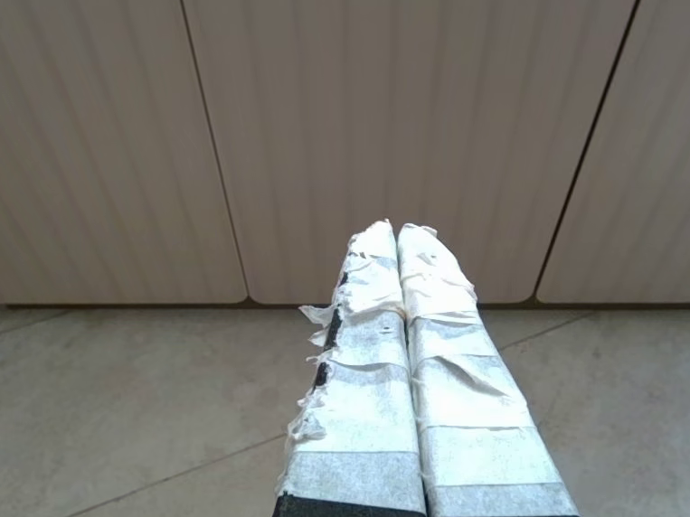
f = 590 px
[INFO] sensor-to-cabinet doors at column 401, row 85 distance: 24.5 in
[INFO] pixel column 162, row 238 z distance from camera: 31.4 in
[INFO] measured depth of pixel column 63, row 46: 23.3 in
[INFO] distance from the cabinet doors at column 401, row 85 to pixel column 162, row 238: 15.1 in
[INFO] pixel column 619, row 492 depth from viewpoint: 29.2 in
